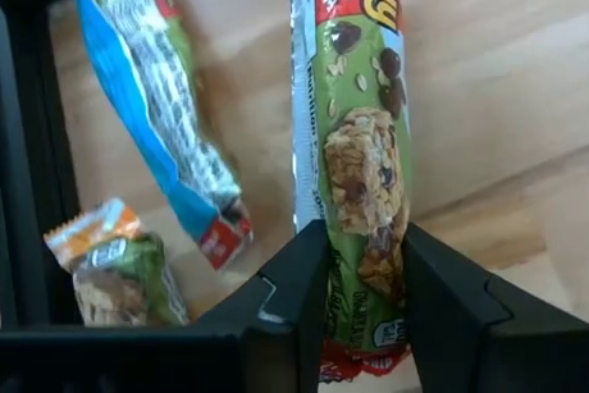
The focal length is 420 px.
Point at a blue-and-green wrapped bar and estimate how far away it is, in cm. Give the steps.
Location: (155, 86)
Edges: (120, 117), (194, 86)
Size in pixels = sqrt((194 - 120)^2 + (117 - 86)^2) = 80 px
Real size ≈ 2.7 cm
Distance = focal length * real size / size in pixels = 420 * 2.7 / 80 = 14.2 cm
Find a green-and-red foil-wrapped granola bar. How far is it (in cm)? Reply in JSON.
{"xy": [352, 124], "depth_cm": 9.5}
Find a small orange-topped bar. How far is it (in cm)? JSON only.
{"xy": [117, 270], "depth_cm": 12.4}
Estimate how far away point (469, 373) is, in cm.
6.3
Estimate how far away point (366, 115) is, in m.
0.096
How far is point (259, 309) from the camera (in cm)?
6.2
